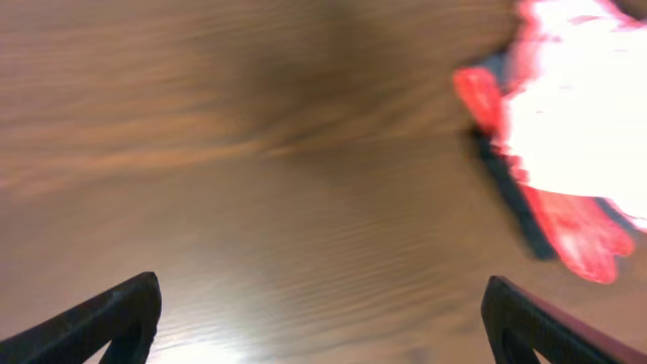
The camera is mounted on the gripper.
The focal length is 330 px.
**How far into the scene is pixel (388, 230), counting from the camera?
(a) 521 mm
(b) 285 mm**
b

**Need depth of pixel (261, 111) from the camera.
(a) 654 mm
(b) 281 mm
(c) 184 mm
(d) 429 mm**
b

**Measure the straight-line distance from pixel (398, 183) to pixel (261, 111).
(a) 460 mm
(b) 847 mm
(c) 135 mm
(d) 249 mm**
c

